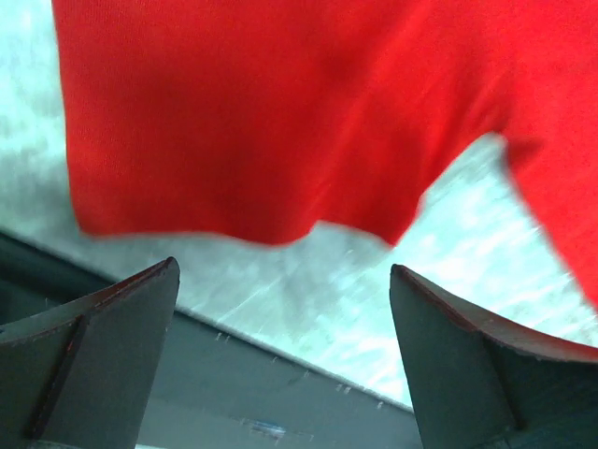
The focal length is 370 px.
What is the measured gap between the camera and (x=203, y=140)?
138 mm

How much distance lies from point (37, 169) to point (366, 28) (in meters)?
0.127

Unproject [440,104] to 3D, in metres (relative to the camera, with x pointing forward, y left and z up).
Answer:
(0.151, -0.060, 0.051)

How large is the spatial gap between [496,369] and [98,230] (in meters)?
0.148

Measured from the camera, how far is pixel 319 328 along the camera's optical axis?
0.229 metres

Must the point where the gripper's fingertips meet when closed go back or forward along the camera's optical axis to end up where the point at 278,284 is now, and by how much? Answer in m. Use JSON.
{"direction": "forward", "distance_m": 0.047}

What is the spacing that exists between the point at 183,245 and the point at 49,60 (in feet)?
0.277

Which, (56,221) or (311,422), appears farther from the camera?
(311,422)

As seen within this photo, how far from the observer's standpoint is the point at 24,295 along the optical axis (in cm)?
15.3

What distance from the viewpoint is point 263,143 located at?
0.144 m

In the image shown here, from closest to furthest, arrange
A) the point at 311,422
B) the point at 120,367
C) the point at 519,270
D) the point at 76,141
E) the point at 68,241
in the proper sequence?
the point at 120,367 → the point at 76,141 → the point at 68,241 → the point at 519,270 → the point at 311,422

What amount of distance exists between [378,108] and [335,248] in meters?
0.074

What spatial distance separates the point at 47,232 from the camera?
14.6cm

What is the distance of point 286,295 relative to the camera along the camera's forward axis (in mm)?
202

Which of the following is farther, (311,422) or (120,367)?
(311,422)

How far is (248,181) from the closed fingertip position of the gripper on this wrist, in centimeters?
4.0

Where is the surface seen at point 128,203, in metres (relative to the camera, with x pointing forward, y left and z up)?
(0.146, 0.068, 0.009)

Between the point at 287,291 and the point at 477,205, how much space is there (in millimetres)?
112

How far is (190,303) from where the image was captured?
0.619 feet

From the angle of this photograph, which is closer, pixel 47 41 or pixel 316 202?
pixel 47 41

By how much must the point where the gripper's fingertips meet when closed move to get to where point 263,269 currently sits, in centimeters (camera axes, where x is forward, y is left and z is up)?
(3.7, 1.1, -0.4)

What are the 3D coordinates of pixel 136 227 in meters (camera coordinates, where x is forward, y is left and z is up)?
(0.154, 0.068, 0.000)

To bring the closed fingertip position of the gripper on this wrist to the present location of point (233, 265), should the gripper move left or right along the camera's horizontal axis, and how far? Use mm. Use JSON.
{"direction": "left", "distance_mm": 26}

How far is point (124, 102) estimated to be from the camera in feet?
0.403

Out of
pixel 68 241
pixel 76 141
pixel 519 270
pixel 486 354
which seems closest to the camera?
pixel 486 354

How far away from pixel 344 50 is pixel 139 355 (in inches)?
4.86

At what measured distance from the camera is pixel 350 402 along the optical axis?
29.9 centimetres
